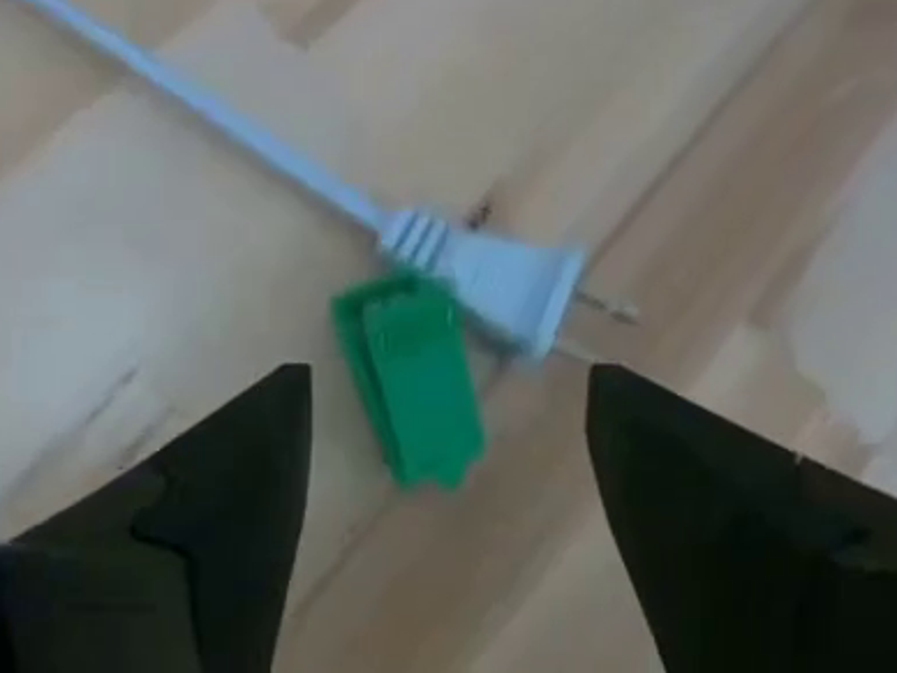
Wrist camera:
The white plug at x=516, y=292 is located 1.6 inches from the end effector's fingertips.
